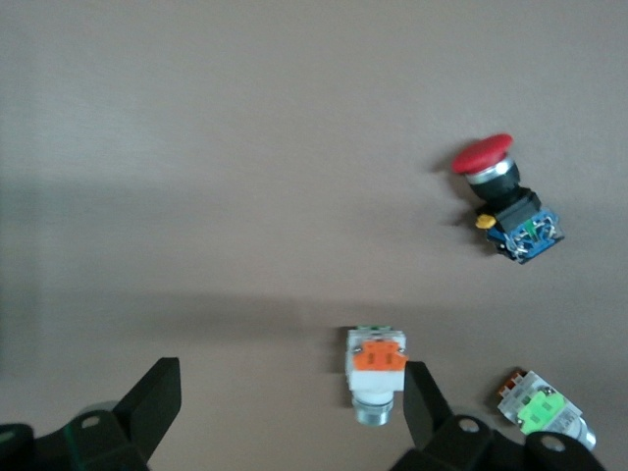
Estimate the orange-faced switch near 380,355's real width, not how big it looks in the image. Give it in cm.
1.9 cm or so.
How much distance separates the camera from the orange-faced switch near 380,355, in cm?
Somewhere near 24.4 cm.
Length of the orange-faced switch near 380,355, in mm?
around 33 mm
